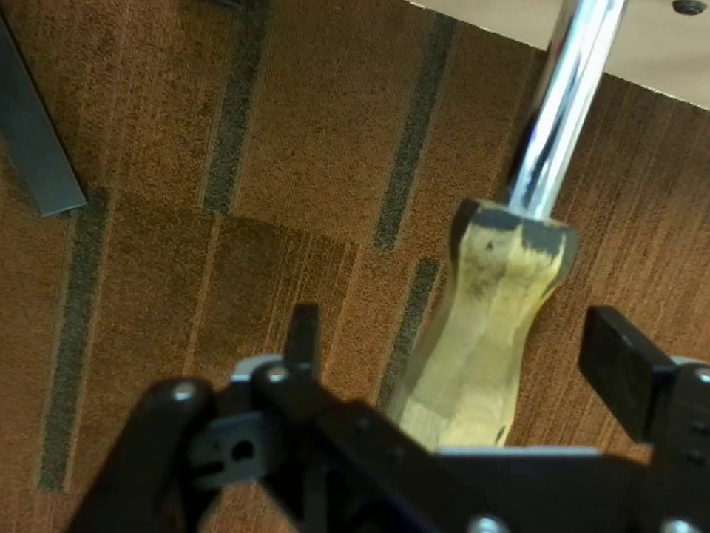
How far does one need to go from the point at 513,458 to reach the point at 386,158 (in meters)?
0.947

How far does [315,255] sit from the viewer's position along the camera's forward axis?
3.398 ft

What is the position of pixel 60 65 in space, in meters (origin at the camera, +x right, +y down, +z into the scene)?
(-0.458, -0.312, 0.839)

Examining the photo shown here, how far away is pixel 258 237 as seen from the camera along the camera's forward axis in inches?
39.30

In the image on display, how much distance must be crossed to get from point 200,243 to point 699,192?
107.0 cm

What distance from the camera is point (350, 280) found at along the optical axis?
107.1 centimetres

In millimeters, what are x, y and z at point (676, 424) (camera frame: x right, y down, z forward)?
(58, 28, 98)

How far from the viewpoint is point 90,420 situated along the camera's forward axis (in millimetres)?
1028

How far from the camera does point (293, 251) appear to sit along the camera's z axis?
102.3 cm

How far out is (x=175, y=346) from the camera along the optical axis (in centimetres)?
102.4

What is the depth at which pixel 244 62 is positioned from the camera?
901 millimetres

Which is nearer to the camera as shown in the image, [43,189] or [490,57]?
[43,189]

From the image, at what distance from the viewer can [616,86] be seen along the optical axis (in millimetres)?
1081

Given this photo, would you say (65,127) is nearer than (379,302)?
Yes

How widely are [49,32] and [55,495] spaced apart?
33.43 inches

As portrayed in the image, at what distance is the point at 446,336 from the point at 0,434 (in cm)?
111.5

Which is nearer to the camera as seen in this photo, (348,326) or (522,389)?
(348,326)

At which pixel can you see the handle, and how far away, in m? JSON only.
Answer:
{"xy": [492, 318], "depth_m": 0.154}
